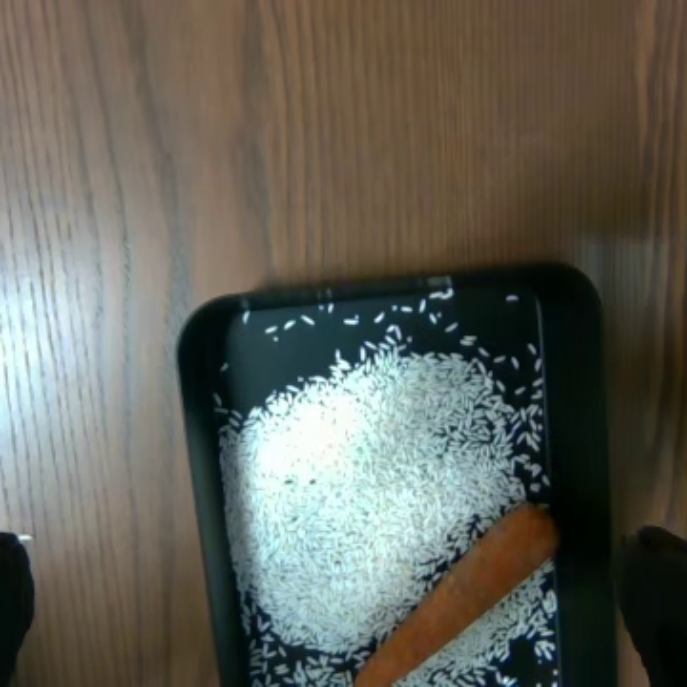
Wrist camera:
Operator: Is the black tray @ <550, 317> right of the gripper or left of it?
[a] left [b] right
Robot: [b] right
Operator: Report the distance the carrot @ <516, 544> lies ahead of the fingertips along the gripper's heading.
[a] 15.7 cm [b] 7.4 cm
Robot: [a] 15.7 cm
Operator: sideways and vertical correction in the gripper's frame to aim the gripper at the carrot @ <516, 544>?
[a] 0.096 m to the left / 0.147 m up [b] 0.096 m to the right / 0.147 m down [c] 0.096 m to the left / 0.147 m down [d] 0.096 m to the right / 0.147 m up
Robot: [b] 0.096 m to the right / 0.147 m down
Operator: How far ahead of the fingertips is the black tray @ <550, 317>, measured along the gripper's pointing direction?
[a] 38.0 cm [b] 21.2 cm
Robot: [b] 21.2 cm
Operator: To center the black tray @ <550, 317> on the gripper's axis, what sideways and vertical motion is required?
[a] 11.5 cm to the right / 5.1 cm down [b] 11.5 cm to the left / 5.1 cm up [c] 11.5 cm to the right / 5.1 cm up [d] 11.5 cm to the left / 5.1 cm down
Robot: [a] 11.5 cm to the right / 5.1 cm down
